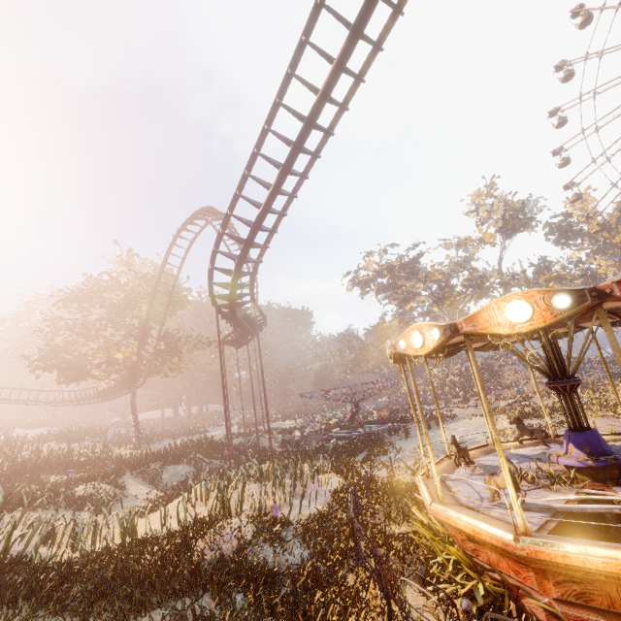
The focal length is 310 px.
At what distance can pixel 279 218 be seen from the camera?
13.9 meters

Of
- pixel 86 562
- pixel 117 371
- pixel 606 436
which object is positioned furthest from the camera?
pixel 117 371

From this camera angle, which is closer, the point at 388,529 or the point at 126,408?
the point at 388,529

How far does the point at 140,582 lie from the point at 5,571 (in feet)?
11.7

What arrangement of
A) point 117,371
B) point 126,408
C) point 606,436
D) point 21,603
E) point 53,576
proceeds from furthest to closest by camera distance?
point 126,408 → point 117,371 → point 606,436 → point 53,576 → point 21,603

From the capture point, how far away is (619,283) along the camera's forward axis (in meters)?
4.43

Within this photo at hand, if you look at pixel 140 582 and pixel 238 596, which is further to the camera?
pixel 140 582

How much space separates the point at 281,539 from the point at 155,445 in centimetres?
3193

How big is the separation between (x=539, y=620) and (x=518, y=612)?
0.31 meters

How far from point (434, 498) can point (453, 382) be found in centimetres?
4599

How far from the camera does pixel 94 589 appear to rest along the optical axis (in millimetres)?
7059

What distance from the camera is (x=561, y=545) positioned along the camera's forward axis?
4551 millimetres

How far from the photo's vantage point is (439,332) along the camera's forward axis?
605 centimetres

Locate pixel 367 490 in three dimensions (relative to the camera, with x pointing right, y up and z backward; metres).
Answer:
(2.06, -6.52, -11.25)

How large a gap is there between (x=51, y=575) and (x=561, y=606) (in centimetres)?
1062

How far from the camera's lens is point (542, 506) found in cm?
605

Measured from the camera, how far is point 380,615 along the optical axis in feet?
20.7

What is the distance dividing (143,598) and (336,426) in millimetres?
20405

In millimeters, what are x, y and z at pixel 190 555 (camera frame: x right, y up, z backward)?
(-2961, -6054, -7672)

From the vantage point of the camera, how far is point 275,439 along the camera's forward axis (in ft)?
96.5

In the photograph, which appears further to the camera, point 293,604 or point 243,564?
point 243,564

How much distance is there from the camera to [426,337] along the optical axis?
6.45 m

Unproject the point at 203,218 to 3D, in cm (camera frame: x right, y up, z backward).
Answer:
(-994, 850, -2880)
